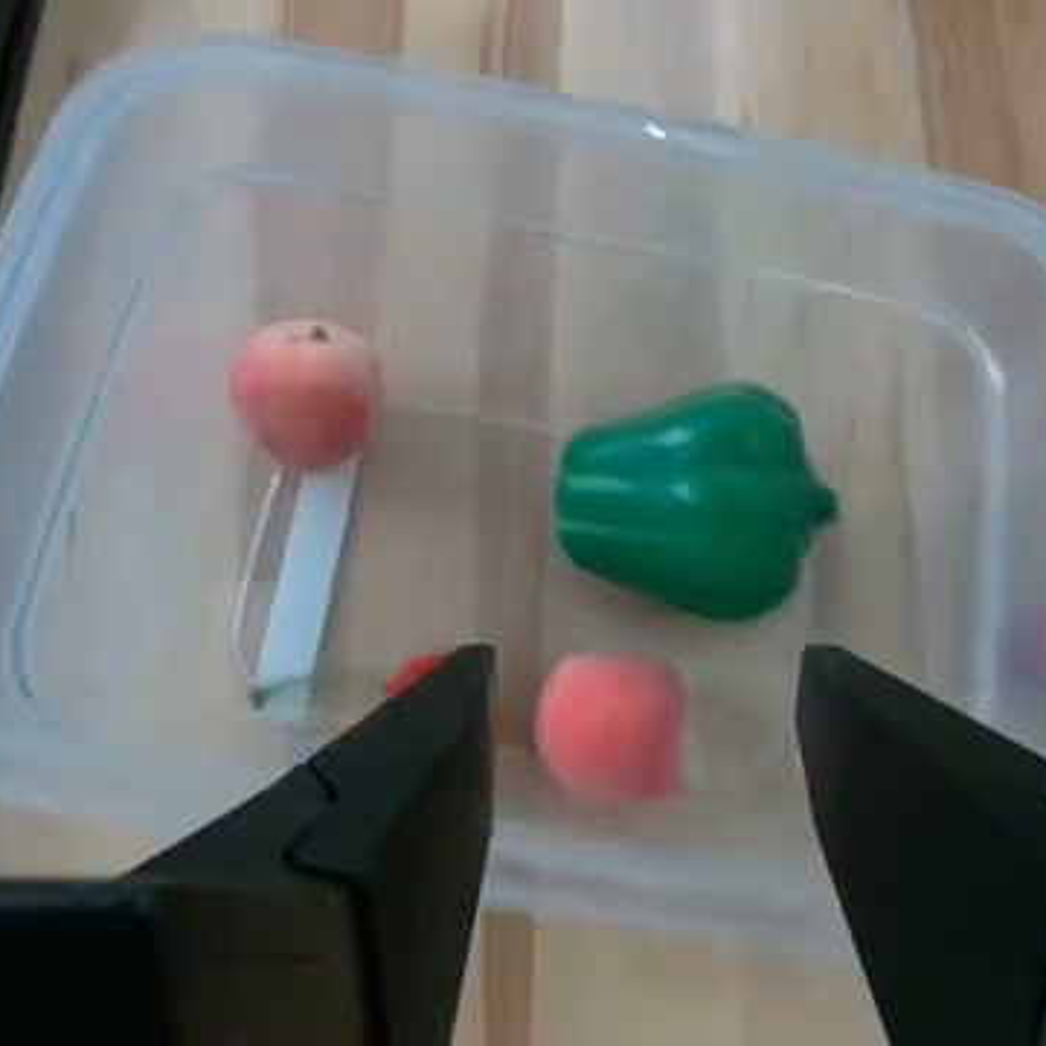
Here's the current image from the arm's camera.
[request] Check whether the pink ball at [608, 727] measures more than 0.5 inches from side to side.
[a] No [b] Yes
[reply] b
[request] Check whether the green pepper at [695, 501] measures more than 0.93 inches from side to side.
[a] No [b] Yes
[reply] b
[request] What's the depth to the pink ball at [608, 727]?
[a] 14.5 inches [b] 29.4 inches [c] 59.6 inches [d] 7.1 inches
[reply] d
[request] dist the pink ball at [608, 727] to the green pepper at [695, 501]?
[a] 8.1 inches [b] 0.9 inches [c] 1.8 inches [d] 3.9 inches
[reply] c
